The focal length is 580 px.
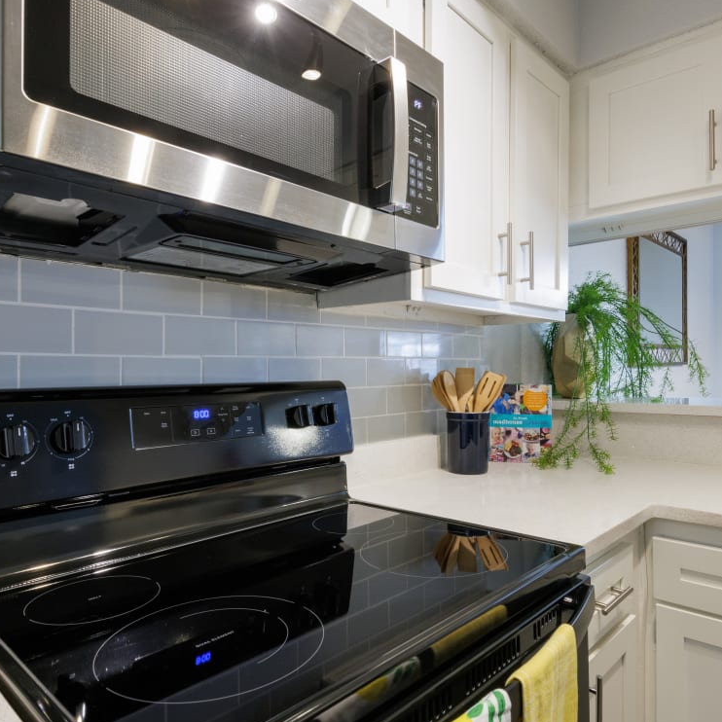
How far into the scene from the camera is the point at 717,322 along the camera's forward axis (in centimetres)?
410

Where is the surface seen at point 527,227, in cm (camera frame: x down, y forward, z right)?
(-39, 168, 49)

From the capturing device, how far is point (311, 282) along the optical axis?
1.33m

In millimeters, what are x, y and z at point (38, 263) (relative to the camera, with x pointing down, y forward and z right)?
(-160, 984, -532)

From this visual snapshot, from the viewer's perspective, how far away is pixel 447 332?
1.84m

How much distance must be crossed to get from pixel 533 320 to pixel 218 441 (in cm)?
116

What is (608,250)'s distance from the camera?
8.54 feet

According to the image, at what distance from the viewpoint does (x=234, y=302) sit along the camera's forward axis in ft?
4.11

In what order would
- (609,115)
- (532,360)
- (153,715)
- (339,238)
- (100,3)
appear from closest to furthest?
(153,715), (100,3), (339,238), (609,115), (532,360)

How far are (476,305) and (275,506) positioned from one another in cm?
71

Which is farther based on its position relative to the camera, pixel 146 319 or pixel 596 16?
pixel 596 16

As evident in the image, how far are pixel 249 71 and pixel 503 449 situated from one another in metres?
1.36

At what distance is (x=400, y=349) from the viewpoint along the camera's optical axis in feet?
5.44

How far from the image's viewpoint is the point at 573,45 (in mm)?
1913

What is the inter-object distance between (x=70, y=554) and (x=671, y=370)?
10.6 feet

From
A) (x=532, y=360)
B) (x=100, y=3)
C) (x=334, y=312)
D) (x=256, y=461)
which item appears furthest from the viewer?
(x=532, y=360)

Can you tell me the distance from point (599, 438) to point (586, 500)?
769 millimetres

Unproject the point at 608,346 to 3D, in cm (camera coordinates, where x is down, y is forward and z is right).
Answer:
(-5, 191, 83)

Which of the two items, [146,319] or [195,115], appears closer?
[195,115]

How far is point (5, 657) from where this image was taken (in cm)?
59

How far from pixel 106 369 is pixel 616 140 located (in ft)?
5.52

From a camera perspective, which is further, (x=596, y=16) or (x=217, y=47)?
(x=596, y=16)

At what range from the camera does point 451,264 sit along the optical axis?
1367mm
